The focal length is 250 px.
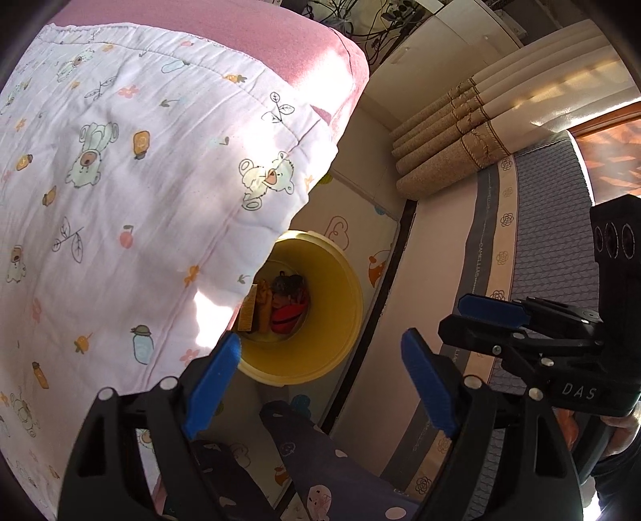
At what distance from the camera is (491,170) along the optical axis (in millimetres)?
530

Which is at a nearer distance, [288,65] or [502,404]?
[502,404]

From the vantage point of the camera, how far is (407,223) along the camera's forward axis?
0.876 meters

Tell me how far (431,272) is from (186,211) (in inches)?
25.03

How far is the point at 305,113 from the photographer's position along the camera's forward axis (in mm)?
194

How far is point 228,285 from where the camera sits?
16.9cm

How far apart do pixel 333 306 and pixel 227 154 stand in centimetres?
46.7

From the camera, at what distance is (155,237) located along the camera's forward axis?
5.15 inches

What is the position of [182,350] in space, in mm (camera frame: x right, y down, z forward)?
(-97, 56, 147)

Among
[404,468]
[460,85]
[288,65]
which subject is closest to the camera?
[288,65]

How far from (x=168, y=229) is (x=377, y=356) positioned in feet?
2.199

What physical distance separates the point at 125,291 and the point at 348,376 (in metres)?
0.735

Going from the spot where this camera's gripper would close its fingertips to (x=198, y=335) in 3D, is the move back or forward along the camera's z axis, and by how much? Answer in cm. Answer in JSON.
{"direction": "forward", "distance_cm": 2.6}

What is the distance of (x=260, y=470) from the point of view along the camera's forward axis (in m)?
0.608

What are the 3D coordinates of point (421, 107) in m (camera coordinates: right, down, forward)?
(0.389, -0.627, 0.745)

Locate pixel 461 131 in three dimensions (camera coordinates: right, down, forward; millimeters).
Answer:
(412, -404, 552)

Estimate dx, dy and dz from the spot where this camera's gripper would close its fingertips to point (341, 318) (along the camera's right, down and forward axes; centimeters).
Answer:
(4.5, 7.2, 40.0)

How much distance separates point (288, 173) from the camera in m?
0.188

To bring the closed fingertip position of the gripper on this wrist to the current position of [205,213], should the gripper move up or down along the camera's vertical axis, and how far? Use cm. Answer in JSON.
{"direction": "up", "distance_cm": 7.2}

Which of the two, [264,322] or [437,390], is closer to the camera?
[437,390]

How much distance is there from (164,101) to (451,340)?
26.1 centimetres

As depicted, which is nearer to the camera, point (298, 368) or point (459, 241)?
point (298, 368)

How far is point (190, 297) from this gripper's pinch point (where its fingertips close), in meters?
0.089

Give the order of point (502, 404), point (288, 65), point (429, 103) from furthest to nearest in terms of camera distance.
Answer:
1. point (429, 103)
2. point (288, 65)
3. point (502, 404)

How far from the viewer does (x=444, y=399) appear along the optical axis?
0.220ft

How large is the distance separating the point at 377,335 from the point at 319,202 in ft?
1.511

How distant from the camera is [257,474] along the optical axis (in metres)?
0.600
